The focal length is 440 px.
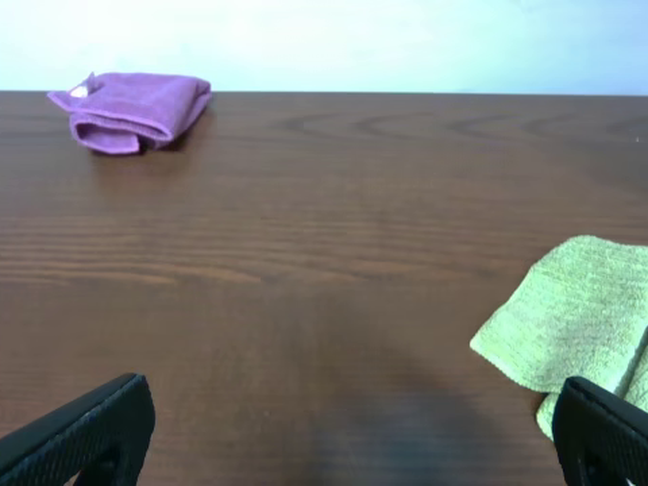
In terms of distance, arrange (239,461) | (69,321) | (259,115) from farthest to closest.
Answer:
1. (259,115)
2. (69,321)
3. (239,461)

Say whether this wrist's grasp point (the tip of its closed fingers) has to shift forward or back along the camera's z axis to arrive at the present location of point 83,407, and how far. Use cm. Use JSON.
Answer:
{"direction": "back", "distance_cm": 1.7}

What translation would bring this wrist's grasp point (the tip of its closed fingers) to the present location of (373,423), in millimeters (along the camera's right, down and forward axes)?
(23, 66, 147)

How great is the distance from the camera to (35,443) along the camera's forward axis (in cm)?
6.6

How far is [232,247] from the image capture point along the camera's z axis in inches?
14.00

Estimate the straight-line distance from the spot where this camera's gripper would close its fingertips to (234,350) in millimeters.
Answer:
198

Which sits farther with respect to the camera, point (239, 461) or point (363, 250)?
point (363, 250)

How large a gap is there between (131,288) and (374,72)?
434 millimetres

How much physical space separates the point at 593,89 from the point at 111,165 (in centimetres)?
63.0

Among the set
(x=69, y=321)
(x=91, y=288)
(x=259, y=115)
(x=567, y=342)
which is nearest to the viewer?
(x=567, y=342)

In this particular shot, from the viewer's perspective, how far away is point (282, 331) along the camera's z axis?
29.2cm

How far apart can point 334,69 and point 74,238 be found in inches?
15.40

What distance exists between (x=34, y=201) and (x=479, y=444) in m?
0.413

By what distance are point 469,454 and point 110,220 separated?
330 mm

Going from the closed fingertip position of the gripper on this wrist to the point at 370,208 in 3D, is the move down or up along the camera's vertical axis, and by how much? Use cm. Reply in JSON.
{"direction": "up", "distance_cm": 6.5}

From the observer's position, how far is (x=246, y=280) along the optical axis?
32.7cm

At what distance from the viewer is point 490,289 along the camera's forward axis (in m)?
0.315

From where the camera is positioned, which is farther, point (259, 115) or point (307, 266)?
point (259, 115)

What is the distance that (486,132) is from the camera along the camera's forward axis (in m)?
0.502

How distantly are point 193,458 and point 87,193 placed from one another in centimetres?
28.6

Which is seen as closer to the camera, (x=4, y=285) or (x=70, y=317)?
(x=70, y=317)

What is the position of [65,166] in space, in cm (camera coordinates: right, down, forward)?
(-25.8, -7.6, 45.2)

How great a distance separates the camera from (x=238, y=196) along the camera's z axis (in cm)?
41.0

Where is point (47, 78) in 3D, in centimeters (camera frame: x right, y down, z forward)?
(-37.5, -22.3, 61.6)

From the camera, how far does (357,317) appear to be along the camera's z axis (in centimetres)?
29.8

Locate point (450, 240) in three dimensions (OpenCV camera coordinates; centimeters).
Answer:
(10.5, -0.2, 35.7)

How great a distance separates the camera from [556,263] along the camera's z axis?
1.090ft
